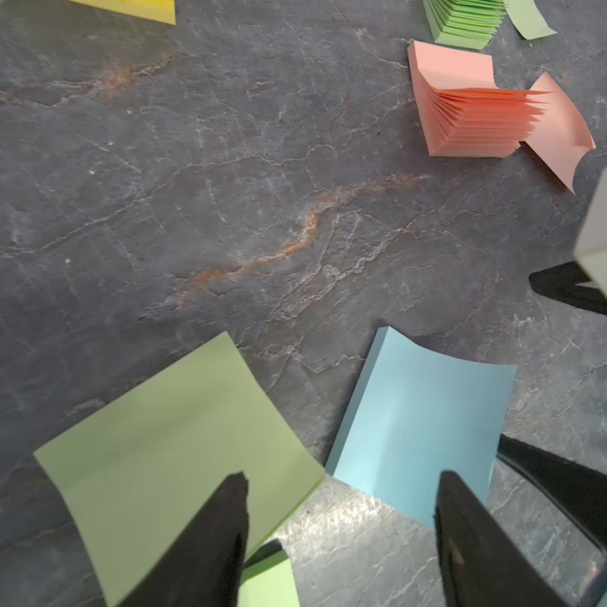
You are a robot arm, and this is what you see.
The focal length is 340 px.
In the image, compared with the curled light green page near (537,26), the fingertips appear lower.
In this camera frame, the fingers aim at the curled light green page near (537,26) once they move up.
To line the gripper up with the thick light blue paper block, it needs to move 48 mm right.
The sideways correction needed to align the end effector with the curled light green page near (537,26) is 192 mm right.
